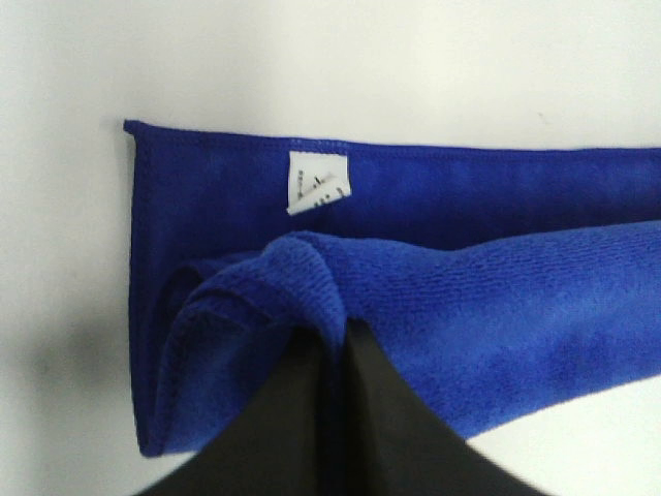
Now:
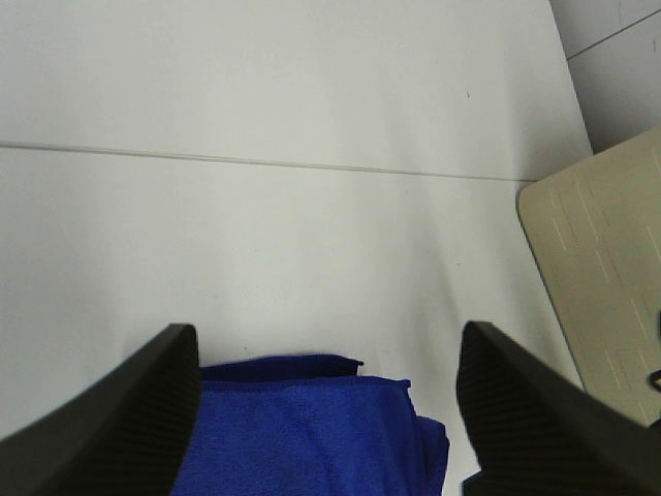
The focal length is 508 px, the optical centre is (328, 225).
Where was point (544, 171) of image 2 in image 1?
out of view
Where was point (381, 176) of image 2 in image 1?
out of view
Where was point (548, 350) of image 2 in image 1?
out of view
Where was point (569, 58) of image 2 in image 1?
out of view
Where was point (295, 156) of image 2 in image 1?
out of view
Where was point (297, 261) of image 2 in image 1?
[619, 26]
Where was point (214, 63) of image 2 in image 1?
out of view
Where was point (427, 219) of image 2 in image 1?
out of view
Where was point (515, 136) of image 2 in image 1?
out of view
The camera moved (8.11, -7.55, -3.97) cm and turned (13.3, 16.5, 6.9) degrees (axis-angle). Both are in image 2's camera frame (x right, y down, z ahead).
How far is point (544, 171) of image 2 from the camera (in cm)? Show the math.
Match in image 1: out of view, so can't triangulate
Depth by eye ≈ 62.8 cm
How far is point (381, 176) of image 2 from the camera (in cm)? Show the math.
Match in image 1: out of view, so can't triangulate
Depth by eye ≈ 44.5 cm
